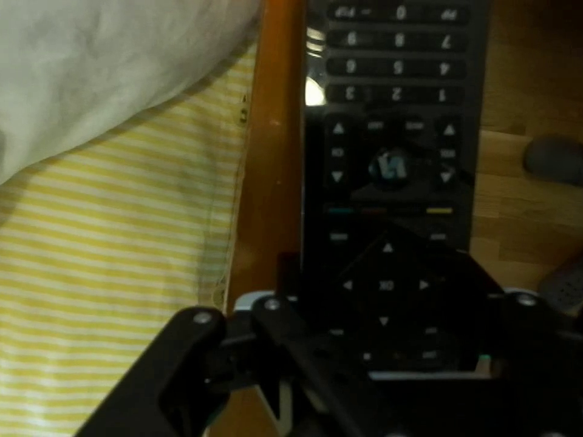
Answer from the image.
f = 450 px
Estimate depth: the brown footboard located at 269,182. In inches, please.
Approximately 6.9 inches.
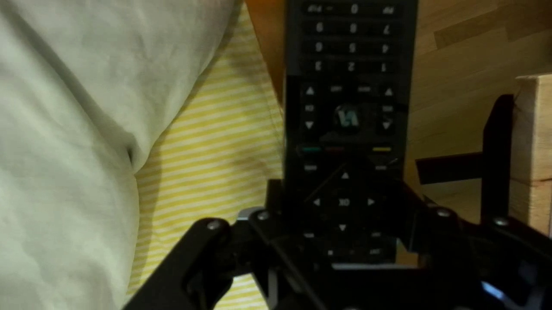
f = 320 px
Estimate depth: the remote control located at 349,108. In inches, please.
Approximately 5.5 inches.
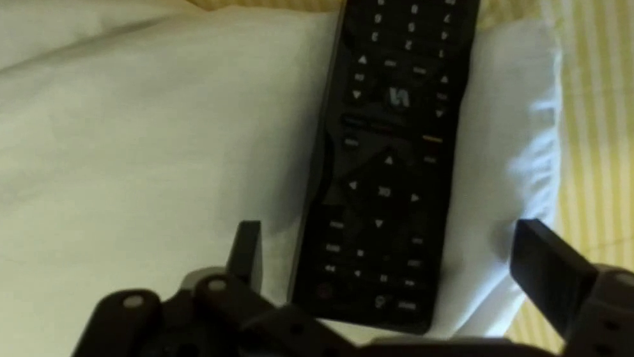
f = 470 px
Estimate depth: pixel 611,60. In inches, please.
Approximately 8.4 inches.
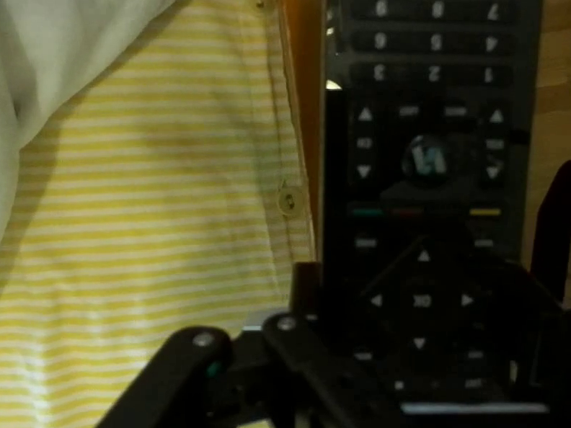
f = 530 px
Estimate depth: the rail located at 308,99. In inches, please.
Approximately 8.0 inches.
